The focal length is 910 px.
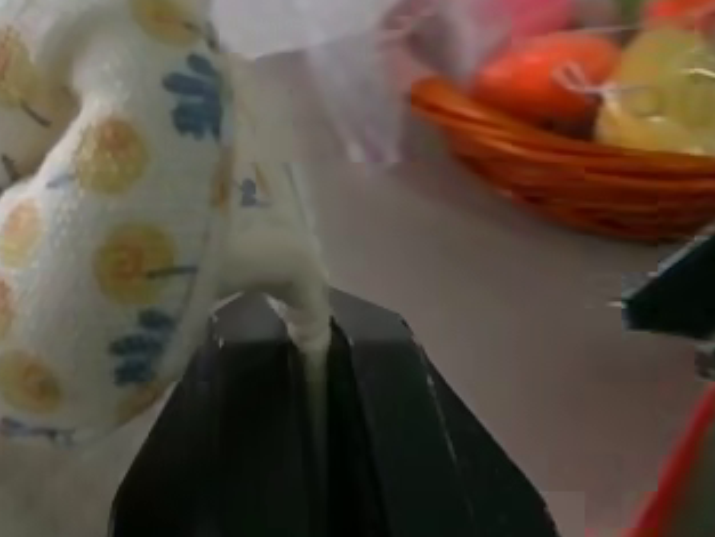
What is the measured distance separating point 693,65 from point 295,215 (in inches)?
14.07

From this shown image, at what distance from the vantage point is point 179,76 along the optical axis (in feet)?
0.20

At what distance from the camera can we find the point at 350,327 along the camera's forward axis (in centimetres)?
7.9

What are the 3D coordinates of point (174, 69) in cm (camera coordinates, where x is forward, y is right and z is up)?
(6.1, -1.2, 1.4)

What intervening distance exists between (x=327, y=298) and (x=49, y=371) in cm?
2.9

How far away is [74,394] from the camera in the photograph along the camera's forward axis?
6.1 centimetres

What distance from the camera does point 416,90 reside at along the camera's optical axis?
1.323 feet

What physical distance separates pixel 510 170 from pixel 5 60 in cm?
34.0

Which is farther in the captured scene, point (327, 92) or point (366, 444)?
point (327, 92)

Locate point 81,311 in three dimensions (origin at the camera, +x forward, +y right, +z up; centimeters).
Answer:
(5.8, -1.8, -0.3)

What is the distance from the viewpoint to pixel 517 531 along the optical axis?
65 millimetres

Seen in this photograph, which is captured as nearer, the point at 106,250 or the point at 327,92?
the point at 106,250

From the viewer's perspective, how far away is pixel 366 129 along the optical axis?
430mm

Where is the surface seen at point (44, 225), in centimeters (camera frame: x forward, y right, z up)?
(5.8, -2.1, 0.3)

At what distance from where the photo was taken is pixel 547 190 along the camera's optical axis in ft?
1.28

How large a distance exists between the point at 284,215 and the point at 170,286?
17mm

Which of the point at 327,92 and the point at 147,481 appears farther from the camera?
the point at 327,92

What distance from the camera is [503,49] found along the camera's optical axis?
400mm

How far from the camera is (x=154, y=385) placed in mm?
63
